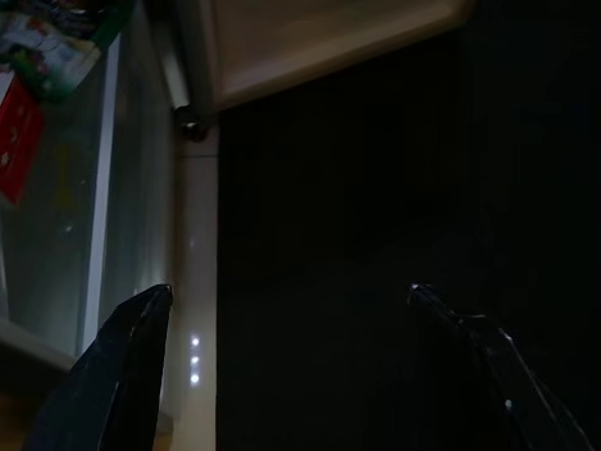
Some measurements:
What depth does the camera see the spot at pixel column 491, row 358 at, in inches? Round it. 3 inches
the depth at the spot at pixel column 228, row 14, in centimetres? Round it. 75 centimetres
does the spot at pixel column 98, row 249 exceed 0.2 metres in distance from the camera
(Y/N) Y
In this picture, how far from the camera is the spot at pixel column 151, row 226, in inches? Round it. 29 inches
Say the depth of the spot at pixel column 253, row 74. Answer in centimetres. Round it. 87 centimetres
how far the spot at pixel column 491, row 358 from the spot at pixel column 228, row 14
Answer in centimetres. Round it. 75 centimetres
